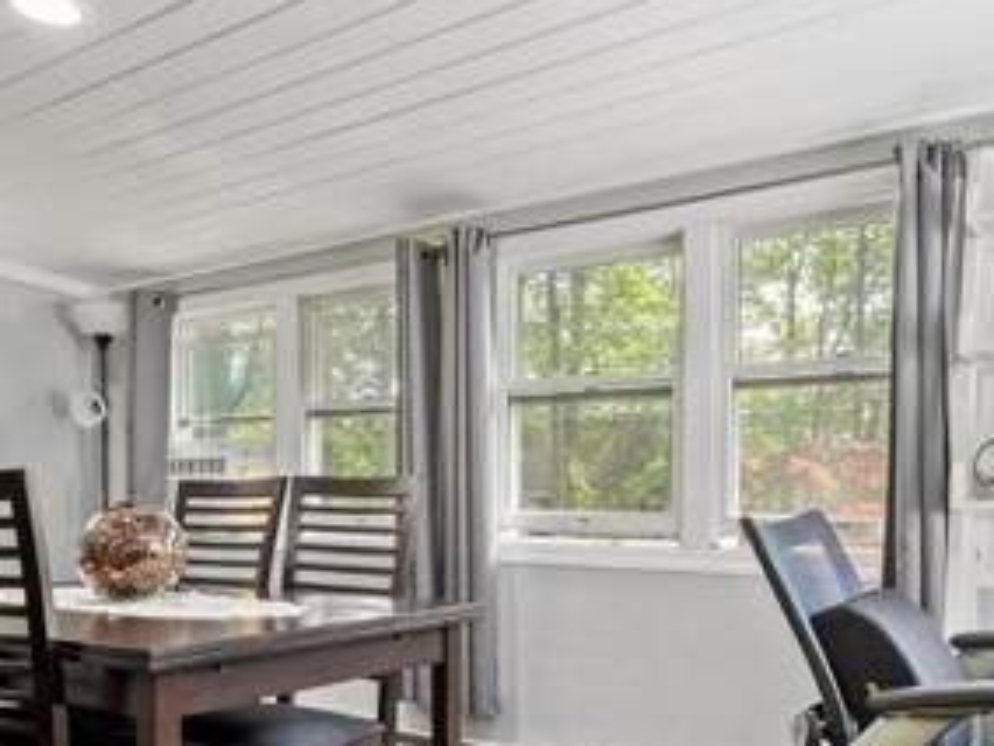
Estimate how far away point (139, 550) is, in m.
2.38
